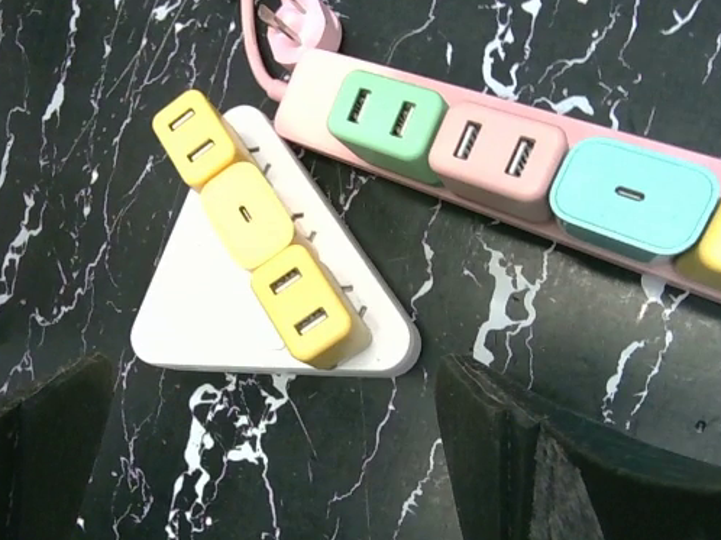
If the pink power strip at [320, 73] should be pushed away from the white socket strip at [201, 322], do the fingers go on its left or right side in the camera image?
Left.

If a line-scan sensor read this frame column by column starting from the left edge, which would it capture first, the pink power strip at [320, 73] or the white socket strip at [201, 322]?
The white socket strip.

